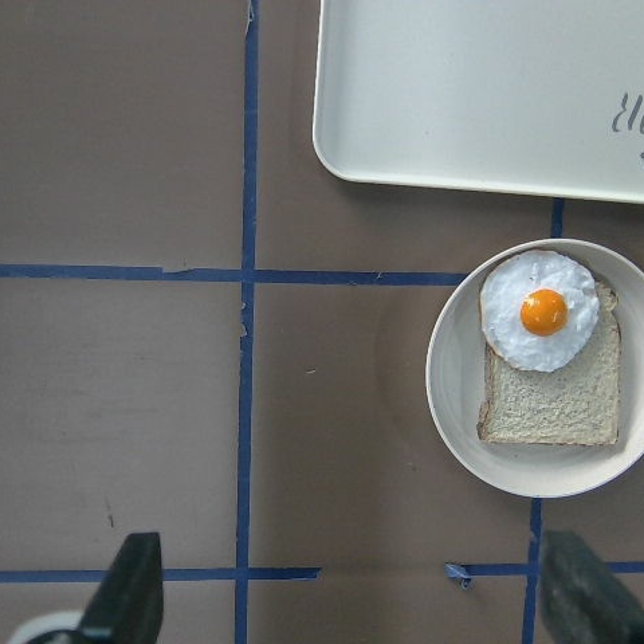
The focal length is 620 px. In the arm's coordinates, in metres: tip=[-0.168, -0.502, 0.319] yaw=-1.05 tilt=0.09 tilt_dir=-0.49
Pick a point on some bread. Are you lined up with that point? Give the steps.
Bread: at (566, 405)
Where the gripper would land: (284, 372)
Gap right in the image ≈ 0.217 m
Gap up in the image ≈ -0.030 m
Image right, in the arm's axes = (cos(yaw), sin(yaw)) = (cos(-1.05), sin(-1.05)) = (0.498, -0.867)
Image up, in the arm's axes = (-sin(yaw), cos(yaw)) = (0.867, 0.498)
Move = gap right · image right + gap up · image up = 0.217 · (0.498, -0.867) + (-0.030) · (0.867, 0.498) = (0.082, -0.203) m
Goal = tip + move = (-0.168, -0.502) + (0.082, -0.203) = (-0.086, -0.705) m
Distance to move = √(0.082² + (-0.203)²) = 0.219 m
Lined up (within 0.02 m)? 0.219 ≥ 0.02, so no
